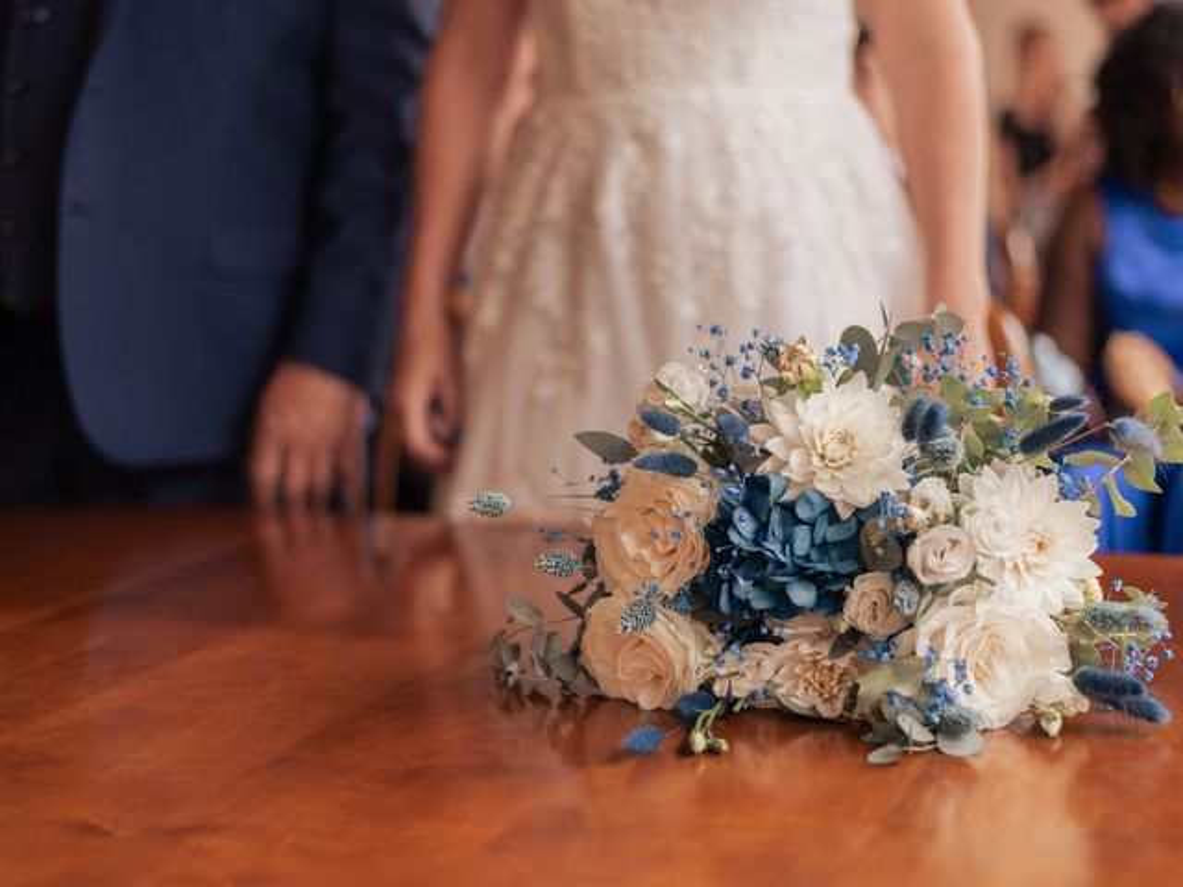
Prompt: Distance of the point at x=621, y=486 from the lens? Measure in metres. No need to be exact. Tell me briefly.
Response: About 1.6 meters.

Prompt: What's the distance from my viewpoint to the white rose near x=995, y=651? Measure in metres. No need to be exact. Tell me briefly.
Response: Around 1.5 meters.

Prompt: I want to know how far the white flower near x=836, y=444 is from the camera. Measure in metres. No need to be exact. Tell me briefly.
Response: Approximately 1.5 meters.

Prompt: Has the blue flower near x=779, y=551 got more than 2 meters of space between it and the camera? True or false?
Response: false

